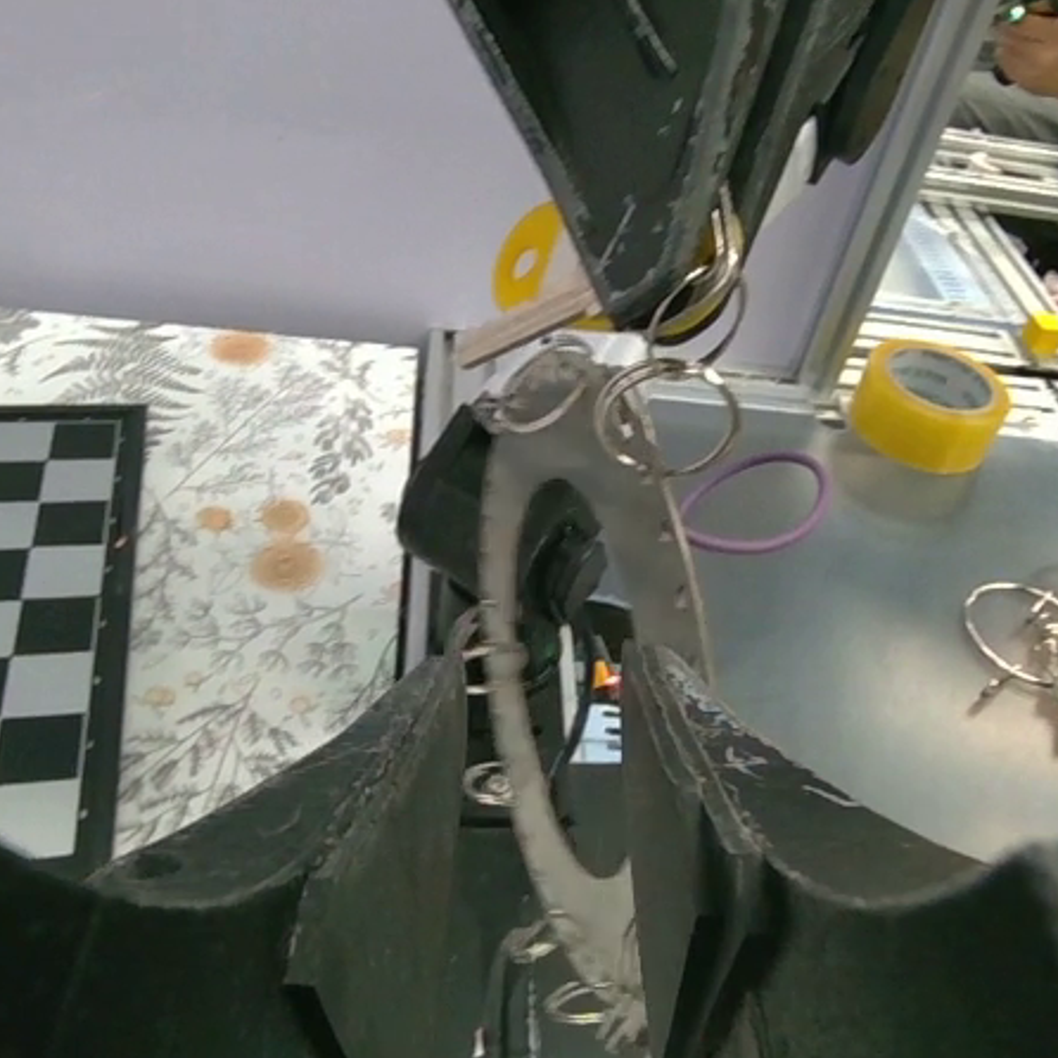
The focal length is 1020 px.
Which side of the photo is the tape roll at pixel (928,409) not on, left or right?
Left
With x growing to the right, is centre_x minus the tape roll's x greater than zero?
No
